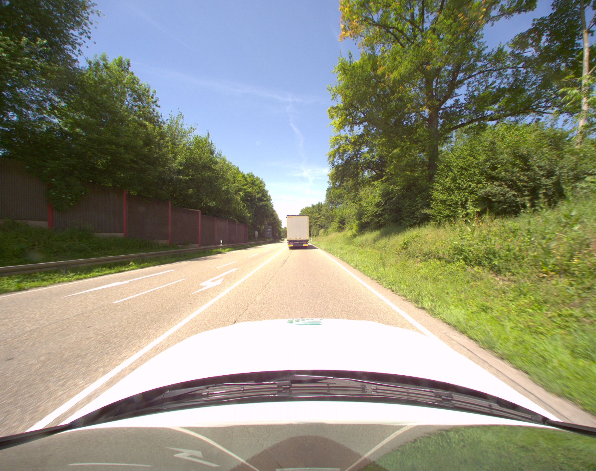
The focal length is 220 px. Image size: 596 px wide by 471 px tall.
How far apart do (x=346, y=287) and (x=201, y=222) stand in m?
21.7

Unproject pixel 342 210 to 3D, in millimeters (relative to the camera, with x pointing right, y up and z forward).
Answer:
(7183, 4106, 39663)

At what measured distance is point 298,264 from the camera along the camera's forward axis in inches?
461

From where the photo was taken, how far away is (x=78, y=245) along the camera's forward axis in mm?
11940

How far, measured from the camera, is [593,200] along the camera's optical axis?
210 inches

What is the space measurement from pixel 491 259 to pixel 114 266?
648 inches

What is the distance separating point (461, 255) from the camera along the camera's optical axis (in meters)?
6.93

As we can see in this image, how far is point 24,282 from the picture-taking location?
25.5ft

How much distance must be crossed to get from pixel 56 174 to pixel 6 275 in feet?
25.0

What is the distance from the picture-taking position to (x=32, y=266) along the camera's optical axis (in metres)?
7.93

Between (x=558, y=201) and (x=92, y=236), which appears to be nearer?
(x=558, y=201)

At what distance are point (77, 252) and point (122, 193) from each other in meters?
5.74

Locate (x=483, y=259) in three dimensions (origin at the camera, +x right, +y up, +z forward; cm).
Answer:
(508, -69, 624)

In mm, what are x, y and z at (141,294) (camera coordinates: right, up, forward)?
(-4498, -1655, 6260)

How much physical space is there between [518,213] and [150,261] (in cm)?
1893

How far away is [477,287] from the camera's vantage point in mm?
5414

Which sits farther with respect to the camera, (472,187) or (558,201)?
(472,187)

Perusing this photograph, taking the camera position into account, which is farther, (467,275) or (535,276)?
(467,275)

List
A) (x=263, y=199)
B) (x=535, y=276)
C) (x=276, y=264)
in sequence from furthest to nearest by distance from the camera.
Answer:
(x=263, y=199) > (x=276, y=264) > (x=535, y=276)

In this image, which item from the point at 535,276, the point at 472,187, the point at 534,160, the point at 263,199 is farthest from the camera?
the point at 263,199

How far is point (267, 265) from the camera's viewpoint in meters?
11.6

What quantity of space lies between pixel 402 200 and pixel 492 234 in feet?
33.2

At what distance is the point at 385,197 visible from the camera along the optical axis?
18.9 m
